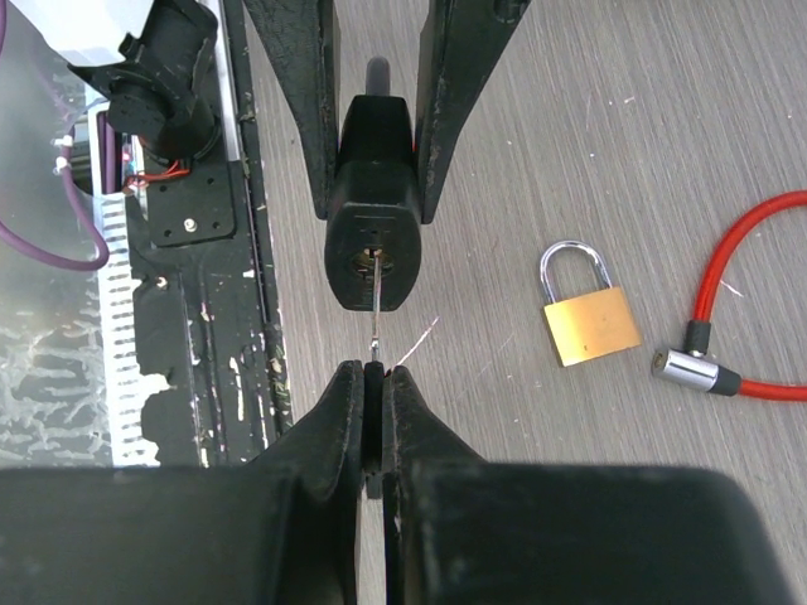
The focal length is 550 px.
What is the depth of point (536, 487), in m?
0.03
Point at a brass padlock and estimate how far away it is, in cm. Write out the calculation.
Position in the image: (592, 322)
Endpoints: (564, 241), (602, 355)
Span in the image = √((602 - 564)² + (355 - 241)²) = 120 px
Actual span ≈ 10.0 cm
Distance from the camera = focal length · actual span / span in the image = 550 · 10.0 / 120 = 45.8 cm
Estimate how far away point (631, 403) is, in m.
0.43
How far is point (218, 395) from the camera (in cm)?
42.9
